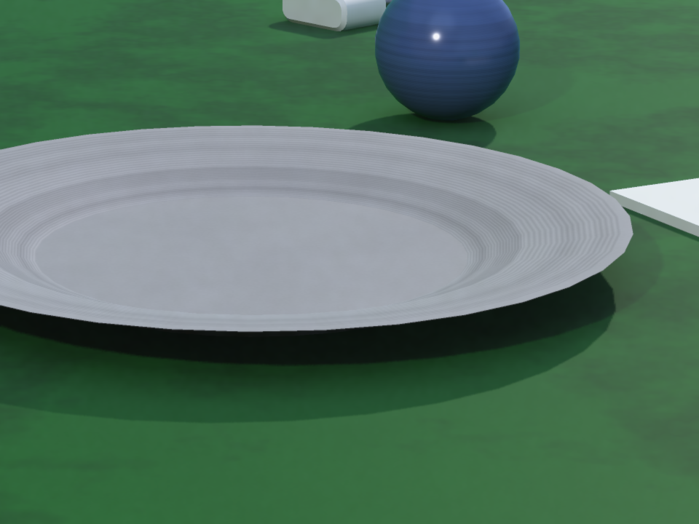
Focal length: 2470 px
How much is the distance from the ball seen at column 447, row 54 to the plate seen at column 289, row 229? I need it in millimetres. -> 147 mm
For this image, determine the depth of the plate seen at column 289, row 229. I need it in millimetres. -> 720 mm
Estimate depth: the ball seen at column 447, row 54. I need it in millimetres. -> 844 mm
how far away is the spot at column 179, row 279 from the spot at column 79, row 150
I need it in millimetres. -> 110 mm
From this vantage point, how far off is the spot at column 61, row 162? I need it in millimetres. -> 757 mm
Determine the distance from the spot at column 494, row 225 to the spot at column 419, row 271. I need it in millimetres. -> 41 mm
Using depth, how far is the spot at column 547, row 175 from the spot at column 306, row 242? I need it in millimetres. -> 83 mm
